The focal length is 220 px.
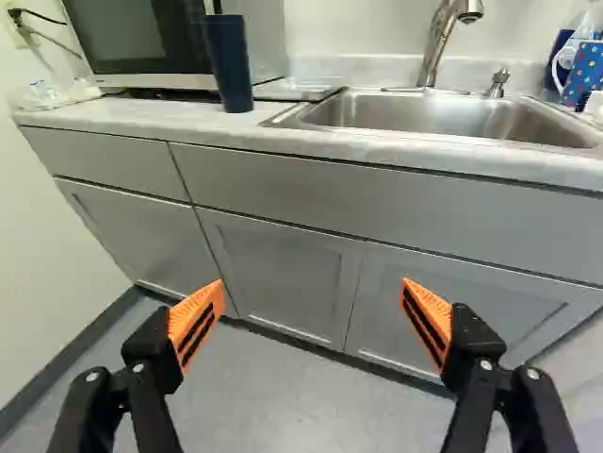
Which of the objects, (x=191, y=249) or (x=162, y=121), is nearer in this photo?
(x=162, y=121)

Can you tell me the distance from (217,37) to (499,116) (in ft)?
2.441

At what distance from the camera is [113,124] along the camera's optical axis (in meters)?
0.507

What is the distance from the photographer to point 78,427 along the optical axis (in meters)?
0.080

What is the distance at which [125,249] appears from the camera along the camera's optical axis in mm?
899

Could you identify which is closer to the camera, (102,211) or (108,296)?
(102,211)

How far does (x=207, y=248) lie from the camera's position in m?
0.727

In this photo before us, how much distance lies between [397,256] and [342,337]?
42.9 cm

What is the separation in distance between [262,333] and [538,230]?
38.92 inches

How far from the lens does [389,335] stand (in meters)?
0.689

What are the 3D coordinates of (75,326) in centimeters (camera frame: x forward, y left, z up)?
(90.8, 97.7, -37.4)

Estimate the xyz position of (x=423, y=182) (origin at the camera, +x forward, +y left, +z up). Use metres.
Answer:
(0.368, -0.185, 0.088)

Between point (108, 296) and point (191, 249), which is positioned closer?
point (191, 249)

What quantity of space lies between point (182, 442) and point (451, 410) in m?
0.940

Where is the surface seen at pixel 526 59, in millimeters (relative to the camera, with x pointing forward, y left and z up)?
(645, -649, 530)

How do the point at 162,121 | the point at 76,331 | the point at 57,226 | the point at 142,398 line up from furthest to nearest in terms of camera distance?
the point at 76,331 → the point at 57,226 → the point at 162,121 → the point at 142,398

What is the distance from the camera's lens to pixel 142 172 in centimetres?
57.5

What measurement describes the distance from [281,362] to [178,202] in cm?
72.8

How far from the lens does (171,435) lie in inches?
3.16

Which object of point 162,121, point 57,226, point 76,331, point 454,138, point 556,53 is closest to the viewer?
point 454,138

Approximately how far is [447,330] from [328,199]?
349 millimetres

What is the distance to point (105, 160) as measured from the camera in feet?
1.956

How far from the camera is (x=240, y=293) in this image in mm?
821
